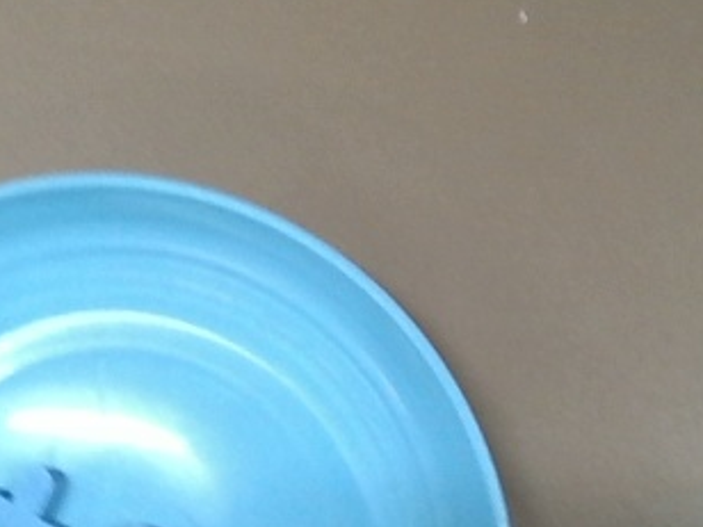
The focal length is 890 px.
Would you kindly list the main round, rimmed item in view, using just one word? Plate
I want to know how far point 624,265 is from the camera. 23.7 centimeters
Say the depth of point 667,293. 23.6 centimeters
What distance separates the plate at pixel 293,313 from the camera? 21.8 centimeters
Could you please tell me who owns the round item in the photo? I'm sorry, but the photo can't show who owns it.
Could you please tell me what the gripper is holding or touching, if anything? No gripper is visible in the photo, and nothing can be seen being held.
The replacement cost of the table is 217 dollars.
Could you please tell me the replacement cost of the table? 217 dollars
